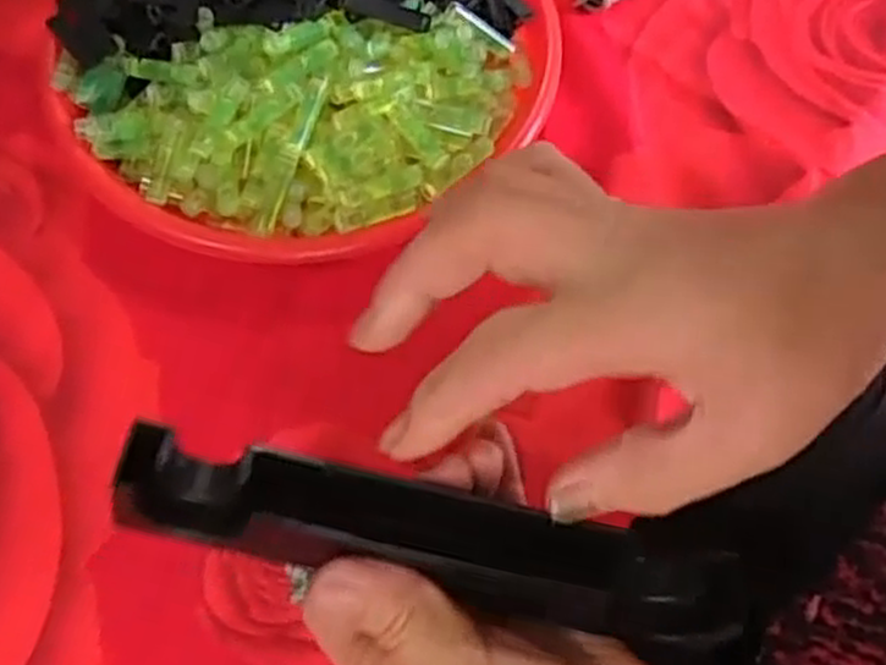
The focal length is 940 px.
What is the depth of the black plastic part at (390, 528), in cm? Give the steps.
Opposite edges: (118, 468), (746, 616)
True size ~ 20.3 cm
Size in pixels = sqrt((746 - 118)**2 + (616 - 468)**2) = 645 px
Distance = focal length * true size / size in pixels = 940 * 20.3 / 645 = 29.6 cm
